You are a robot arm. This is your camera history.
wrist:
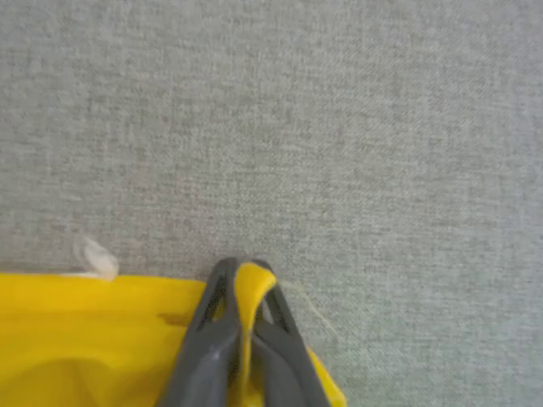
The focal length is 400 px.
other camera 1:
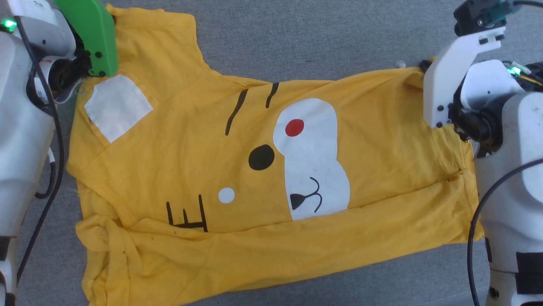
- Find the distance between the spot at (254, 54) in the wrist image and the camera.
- Roughly 109 mm.
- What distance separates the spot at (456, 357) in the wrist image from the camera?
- Maybe 110 mm.
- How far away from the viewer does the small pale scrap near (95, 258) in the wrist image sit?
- About 93 mm.
